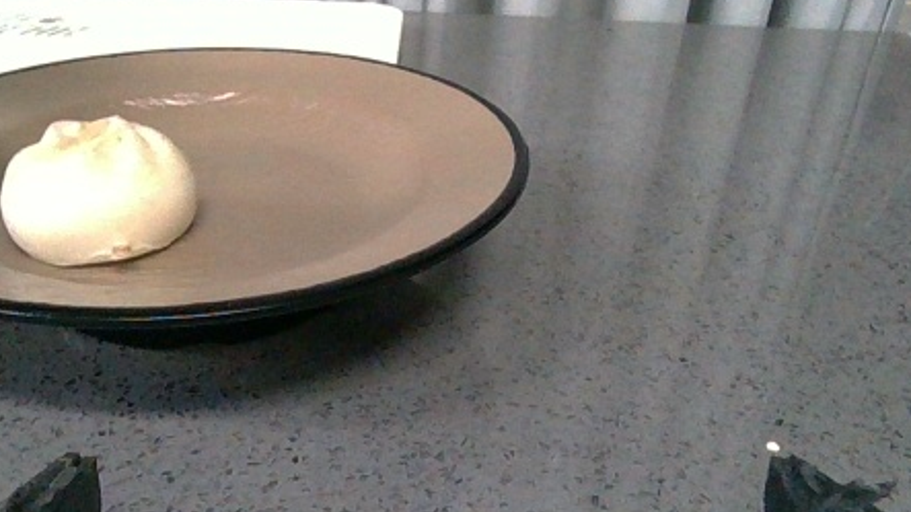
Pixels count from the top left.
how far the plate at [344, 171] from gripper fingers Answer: 21.8 cm.
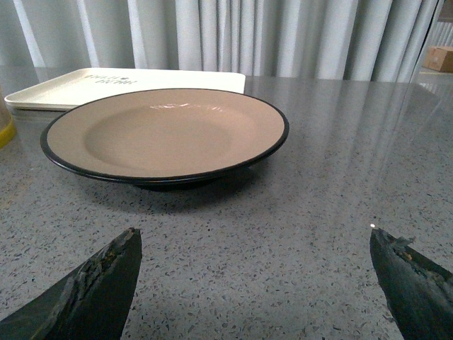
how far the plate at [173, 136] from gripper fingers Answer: 22.6 cm.
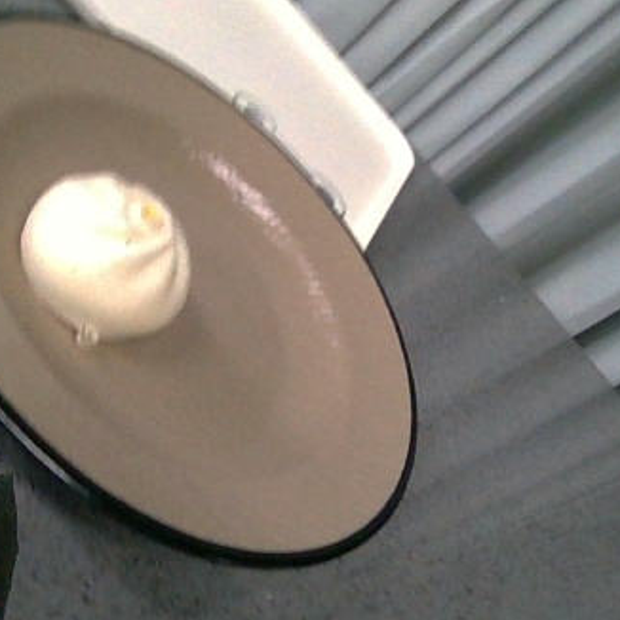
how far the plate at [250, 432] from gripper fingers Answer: 17.0 cm.
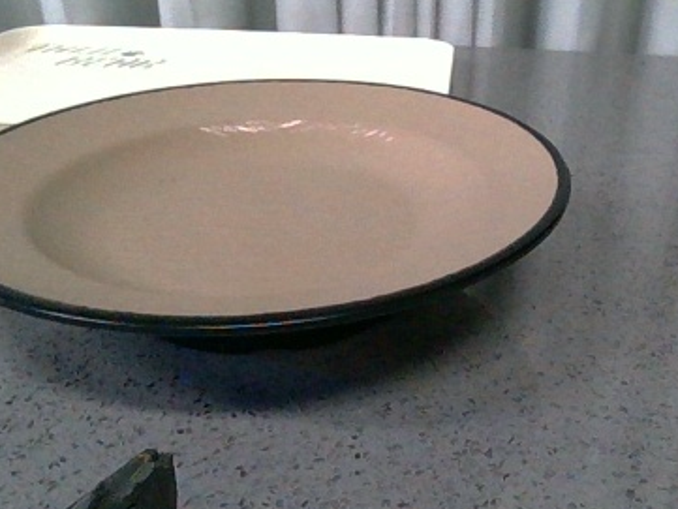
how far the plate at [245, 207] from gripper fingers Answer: 22.8 cm.
